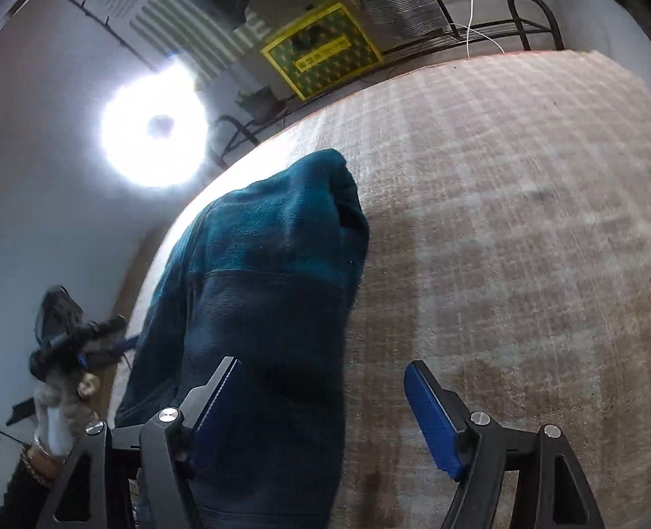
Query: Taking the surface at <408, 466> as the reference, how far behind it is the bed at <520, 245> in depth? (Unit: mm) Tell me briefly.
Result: Something like 35mm.
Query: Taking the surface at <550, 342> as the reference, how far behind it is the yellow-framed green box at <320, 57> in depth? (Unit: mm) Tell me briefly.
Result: Something like 631mm.
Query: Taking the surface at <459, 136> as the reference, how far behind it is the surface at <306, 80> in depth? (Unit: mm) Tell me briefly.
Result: Something like 580mm.
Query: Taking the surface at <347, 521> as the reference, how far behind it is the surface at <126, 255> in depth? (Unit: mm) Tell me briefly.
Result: Something like 2132mm.
